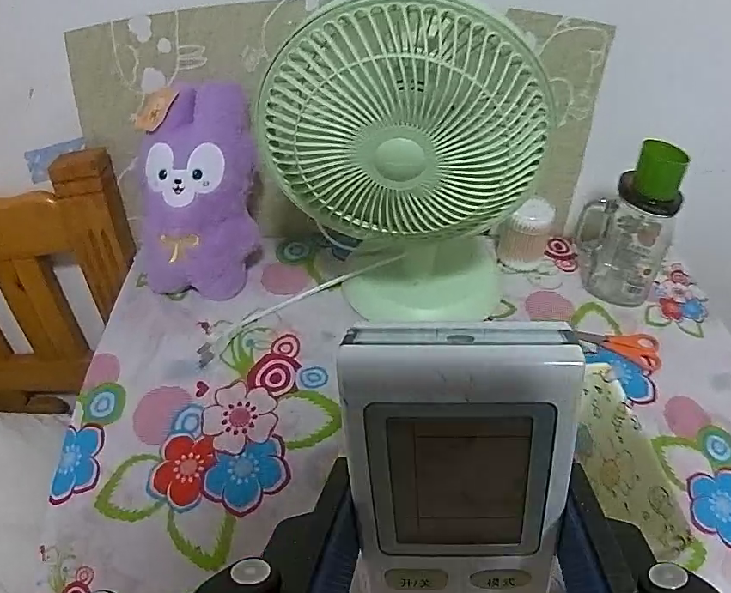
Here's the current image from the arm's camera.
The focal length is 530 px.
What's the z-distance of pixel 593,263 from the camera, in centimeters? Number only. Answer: 54.2
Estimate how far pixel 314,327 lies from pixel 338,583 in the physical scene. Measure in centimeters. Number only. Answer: 45.0
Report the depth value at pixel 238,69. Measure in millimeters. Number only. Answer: 509
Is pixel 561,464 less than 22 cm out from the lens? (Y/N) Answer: Y
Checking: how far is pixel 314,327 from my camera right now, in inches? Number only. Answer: 20.9
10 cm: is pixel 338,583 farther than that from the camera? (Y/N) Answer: N
